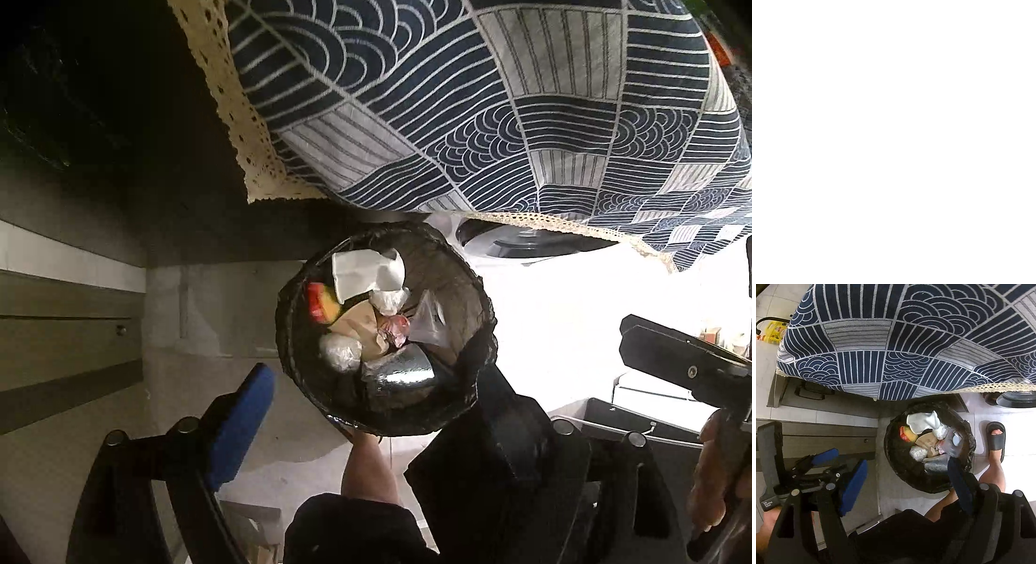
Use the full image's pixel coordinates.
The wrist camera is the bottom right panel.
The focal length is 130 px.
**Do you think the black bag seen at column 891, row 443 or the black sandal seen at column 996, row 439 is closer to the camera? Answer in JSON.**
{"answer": "black bag"}

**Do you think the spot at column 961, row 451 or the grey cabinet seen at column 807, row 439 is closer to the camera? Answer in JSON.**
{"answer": "spot at column 961, row 451"}

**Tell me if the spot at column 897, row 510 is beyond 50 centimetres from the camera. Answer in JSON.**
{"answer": true}

